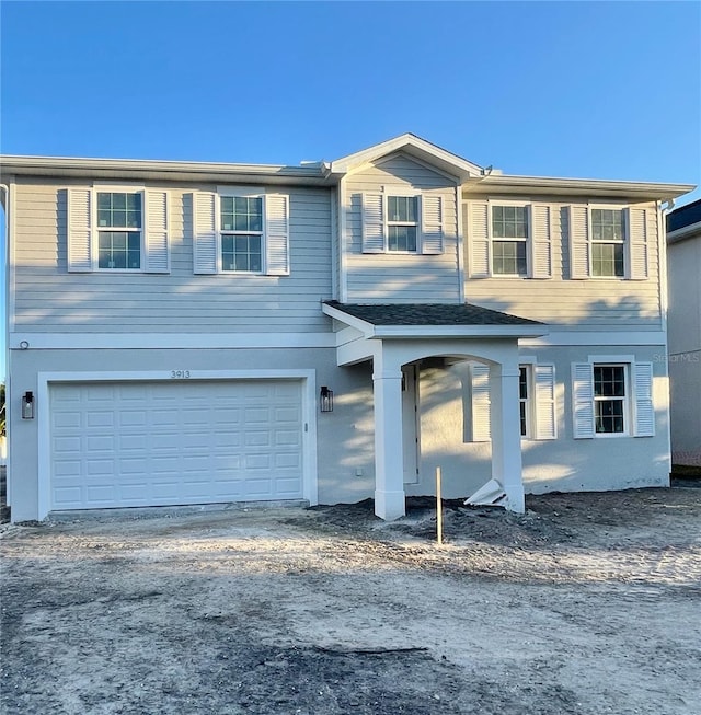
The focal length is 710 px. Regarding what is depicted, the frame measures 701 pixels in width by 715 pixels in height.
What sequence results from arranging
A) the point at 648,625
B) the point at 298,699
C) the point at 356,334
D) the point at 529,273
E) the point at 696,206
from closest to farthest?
1. the point at 298,699
2. the point at 648,625
3. the point at 356,334
4. the point at 529,273
5. the point at 696,206

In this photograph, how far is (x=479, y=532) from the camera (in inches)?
357

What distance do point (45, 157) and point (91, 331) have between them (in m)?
2.74

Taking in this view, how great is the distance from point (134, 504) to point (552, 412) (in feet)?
24.2

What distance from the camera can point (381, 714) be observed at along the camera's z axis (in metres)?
3.97

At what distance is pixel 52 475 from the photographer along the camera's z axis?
1102 centimetres

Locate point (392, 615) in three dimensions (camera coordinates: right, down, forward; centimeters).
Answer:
(35, 213, 582)

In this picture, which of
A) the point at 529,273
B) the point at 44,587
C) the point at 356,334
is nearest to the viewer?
the point at 44,587

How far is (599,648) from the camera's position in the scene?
16.5 ft

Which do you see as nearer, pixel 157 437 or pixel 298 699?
pixel 298 699

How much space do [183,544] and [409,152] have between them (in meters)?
7.31

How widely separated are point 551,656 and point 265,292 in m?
8.10

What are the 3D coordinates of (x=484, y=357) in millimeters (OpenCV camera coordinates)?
(2009, 0, 10570)

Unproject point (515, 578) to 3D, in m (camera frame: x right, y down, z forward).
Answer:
(1.68, 2.25, 7.18)

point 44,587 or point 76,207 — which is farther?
point 76,207

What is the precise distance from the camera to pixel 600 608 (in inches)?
240

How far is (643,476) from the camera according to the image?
42.8 ft

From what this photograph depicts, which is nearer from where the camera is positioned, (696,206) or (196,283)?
(196,283)

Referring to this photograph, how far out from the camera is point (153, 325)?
1140 centimetres

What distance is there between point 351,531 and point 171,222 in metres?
5.76

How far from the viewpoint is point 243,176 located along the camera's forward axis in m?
11.6

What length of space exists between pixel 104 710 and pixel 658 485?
11.6 m

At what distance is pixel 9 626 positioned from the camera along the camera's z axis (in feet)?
18.6
